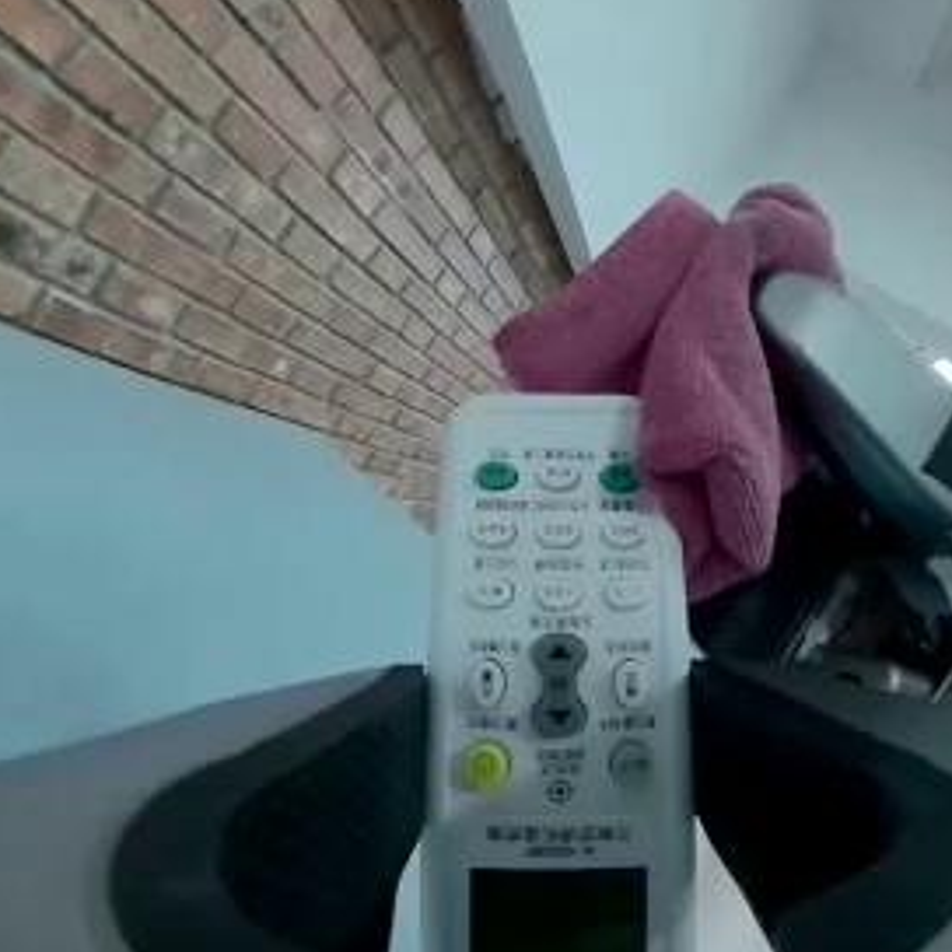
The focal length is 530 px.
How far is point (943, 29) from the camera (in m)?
1.517
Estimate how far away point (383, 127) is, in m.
0.702
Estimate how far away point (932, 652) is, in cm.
12.3
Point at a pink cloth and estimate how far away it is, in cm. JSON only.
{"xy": [656, 320], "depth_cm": 12.1}
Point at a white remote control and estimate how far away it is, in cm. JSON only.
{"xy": [554, 869], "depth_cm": 7.1}
